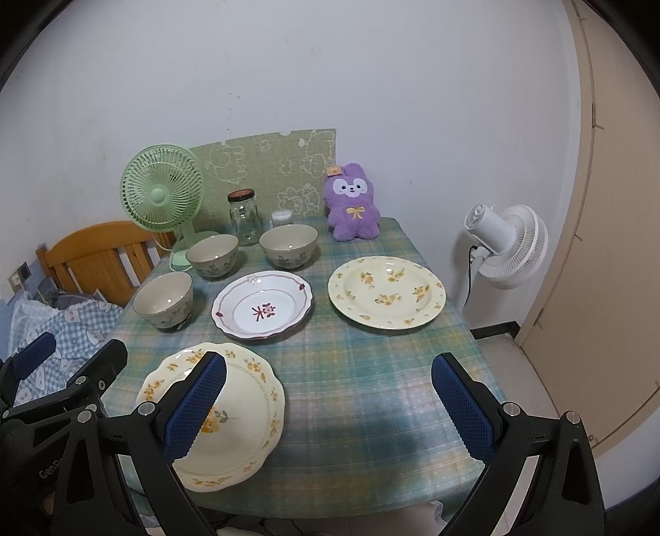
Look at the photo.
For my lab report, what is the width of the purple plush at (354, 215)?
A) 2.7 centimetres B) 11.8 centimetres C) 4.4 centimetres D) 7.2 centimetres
B

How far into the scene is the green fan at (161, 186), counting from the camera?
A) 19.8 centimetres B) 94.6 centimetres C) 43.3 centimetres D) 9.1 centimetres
C

